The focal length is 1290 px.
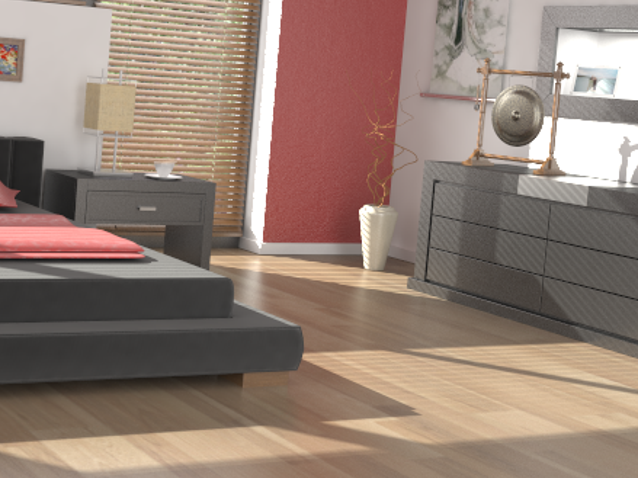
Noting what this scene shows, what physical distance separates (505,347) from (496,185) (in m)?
0.97

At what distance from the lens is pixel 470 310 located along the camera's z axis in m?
5.69

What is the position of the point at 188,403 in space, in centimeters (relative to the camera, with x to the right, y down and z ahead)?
(-37, 46, 366)

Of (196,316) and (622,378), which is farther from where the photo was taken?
(622,378)

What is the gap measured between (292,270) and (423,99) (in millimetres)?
1307

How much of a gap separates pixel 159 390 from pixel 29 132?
99.1 inches

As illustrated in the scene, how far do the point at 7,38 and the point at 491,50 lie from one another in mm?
2391

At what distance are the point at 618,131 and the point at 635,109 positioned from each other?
0.48 ft

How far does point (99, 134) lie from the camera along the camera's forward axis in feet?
19.3

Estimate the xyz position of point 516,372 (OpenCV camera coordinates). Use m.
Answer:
(0.67, 0.45, 4.51)

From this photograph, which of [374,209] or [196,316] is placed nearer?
[196,316]

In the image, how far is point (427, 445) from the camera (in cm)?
349

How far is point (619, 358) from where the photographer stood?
494cm

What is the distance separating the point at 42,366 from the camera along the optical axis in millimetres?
3511

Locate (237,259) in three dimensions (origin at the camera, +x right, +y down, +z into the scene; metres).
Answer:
(-0.42, 0.10, 6.56)

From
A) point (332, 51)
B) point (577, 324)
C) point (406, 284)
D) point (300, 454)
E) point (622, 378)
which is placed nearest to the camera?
point (300, 454)

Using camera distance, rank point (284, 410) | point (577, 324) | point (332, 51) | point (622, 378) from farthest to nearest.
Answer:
point (332, 51), point (577, 324), point (622, 378), point (284, 410)

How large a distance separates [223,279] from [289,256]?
2886 millimetres

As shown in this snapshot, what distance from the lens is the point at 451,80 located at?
22.2 ft

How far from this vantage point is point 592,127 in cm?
596

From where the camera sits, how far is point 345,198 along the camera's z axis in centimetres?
708

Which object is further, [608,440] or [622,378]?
[622,378]

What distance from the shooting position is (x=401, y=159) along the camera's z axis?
714cm
